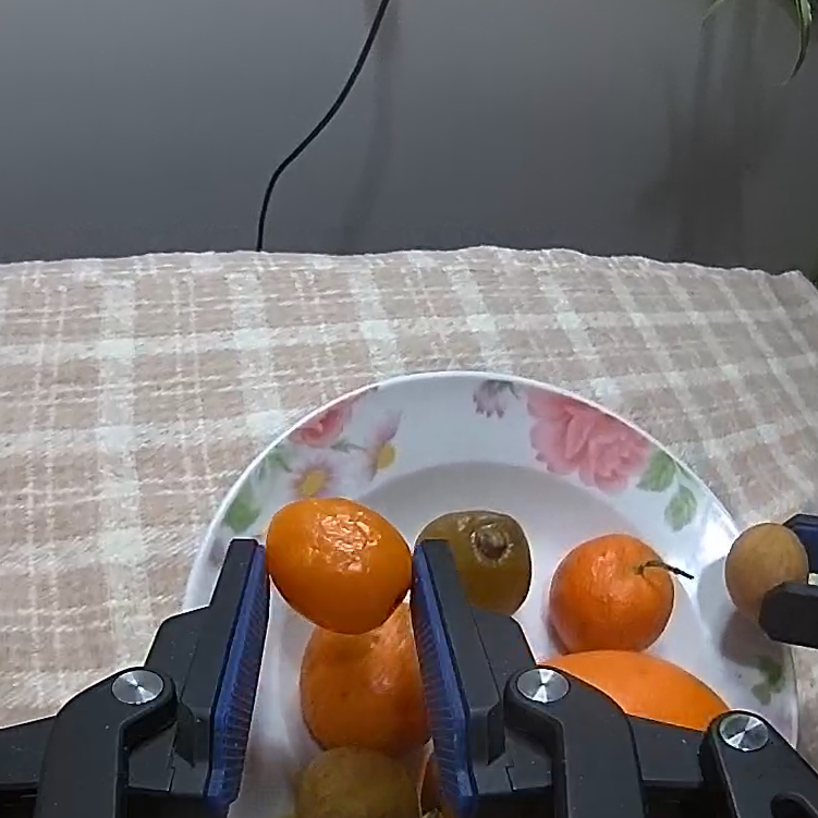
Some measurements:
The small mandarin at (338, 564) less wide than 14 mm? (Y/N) N
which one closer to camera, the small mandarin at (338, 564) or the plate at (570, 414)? Pretty sure it's the small mandarin.
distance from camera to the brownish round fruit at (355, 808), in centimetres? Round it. The brownish round fruit at (355, 808) sits about 11 cm away.
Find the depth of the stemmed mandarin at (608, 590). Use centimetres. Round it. 16 cm.
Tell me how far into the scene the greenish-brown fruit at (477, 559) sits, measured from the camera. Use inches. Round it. Approximately 6 in.
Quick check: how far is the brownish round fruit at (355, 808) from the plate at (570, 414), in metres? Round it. Around 0.14 m.
